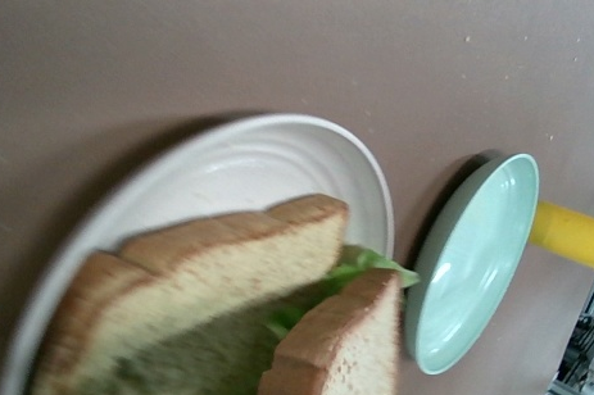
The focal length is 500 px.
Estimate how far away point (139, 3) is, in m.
0.151
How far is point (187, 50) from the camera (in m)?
0.170
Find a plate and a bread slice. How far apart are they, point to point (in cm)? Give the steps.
Plate: at (470, 255), depth ~ 45.8 cm
Bread slice: at (159, 345), depth ~ 17.8 cm
Offset in the image plane ~ 20.0 cm
Depth offset = 45.8 - 17.8 = 28.0 cm
Distance = sqrt(offset in the image plane**2 + depth offset**2) = sqrt(20.0**2 + 28.0**2) = 34.4 cm
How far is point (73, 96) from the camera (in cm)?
14.7
